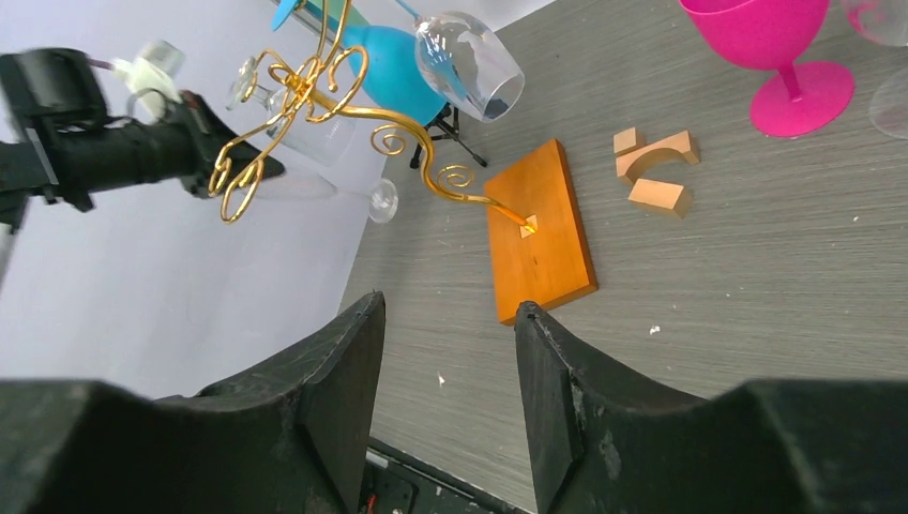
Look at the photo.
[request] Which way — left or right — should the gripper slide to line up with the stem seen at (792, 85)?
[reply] right
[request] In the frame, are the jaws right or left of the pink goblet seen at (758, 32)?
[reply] left
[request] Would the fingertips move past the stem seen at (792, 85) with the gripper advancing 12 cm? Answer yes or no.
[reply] No.
